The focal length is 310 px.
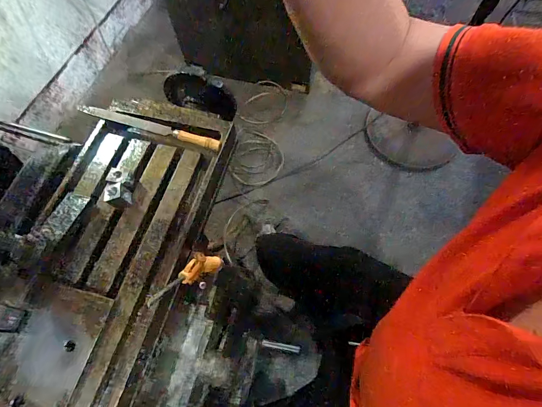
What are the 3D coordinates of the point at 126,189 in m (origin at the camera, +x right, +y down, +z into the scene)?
(-0.223, -0.022, 0.481)

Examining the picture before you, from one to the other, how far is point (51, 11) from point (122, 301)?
67.99 inches

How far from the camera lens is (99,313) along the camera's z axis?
0.40m

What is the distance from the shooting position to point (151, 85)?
2085 millimetres

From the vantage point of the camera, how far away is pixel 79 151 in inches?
21.08

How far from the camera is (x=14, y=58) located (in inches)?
55.39

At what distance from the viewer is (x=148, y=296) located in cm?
44.5

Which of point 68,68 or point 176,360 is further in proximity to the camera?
point 68,68

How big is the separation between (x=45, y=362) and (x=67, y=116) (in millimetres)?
1716

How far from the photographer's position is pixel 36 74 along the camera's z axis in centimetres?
151.5

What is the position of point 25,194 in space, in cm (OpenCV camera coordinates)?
(-38.2, -1.4, 48.4)

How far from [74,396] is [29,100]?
1.66 metres

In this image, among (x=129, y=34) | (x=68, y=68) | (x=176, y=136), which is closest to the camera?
(x=176, y=136)

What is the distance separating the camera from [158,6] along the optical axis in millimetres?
2094

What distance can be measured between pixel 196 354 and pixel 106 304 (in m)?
0.22

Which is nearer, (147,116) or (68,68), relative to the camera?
(147,116)

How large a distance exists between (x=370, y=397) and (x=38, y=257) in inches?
19.75

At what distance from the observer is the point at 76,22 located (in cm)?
163.8

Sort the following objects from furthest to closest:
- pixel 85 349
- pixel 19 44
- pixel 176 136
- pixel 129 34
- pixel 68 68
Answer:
pixel 129 34 > pixel 68 68 > pixel 19 44 > pixel 176 136 > pixel 85 349

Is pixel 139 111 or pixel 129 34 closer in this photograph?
pixel 139 111

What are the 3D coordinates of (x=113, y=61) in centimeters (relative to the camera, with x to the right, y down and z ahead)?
(-96.2, -86.7, 190.5)

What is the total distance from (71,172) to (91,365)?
0.30 metres

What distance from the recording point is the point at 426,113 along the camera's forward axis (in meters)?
0.30
